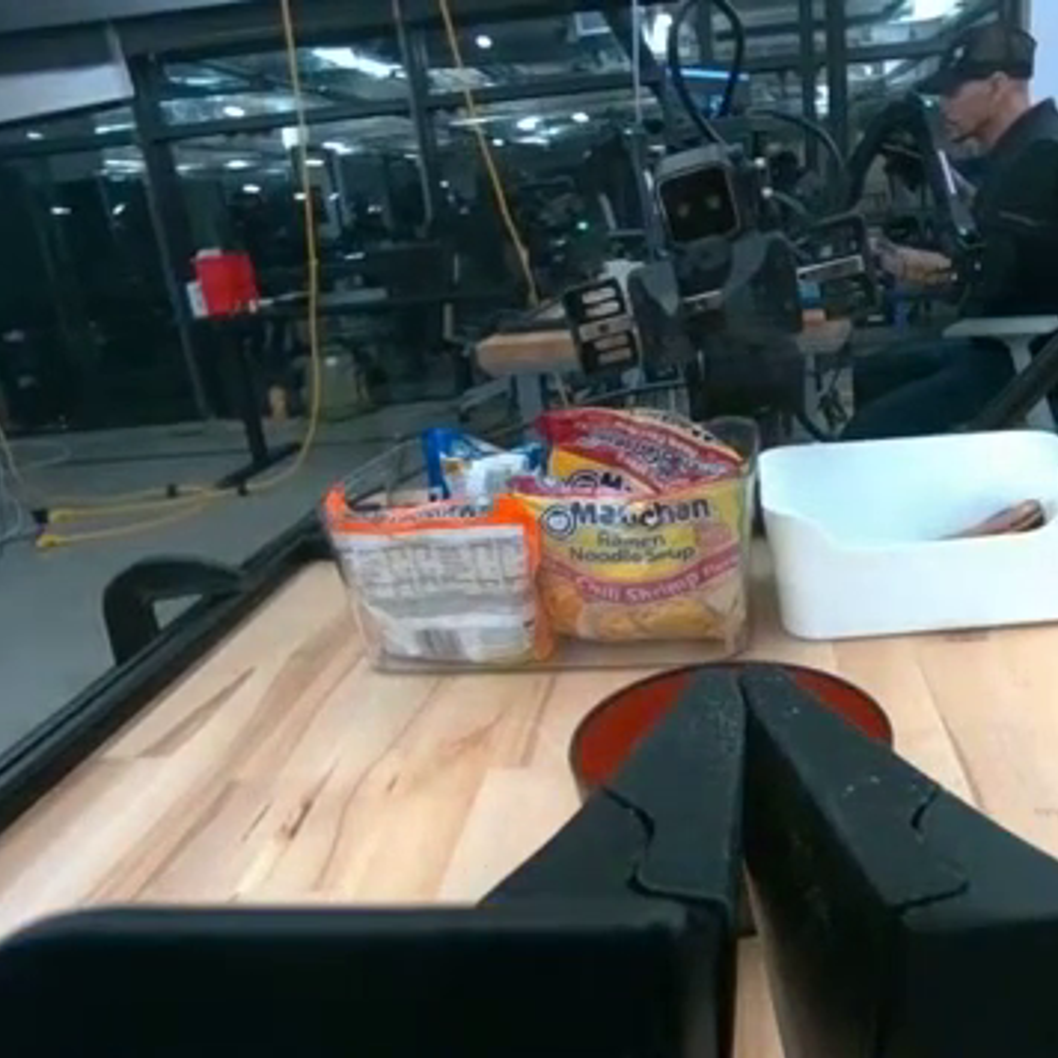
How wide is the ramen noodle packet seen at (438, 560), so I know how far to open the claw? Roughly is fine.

For the ramen noodle packet seen at (438, 560), the width is 4 inches.

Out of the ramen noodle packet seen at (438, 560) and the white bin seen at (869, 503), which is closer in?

Of the two, the ramen noodle packet seen at (438, 560) and the white bin seen at (869, 503), the one nearest the camera is the ramen noodle packet.

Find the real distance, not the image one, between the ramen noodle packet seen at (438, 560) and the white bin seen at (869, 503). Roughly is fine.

The ramen noodle packet seen at (438, 560) and the white bin seen at (869, 503) are 13 inches apart.

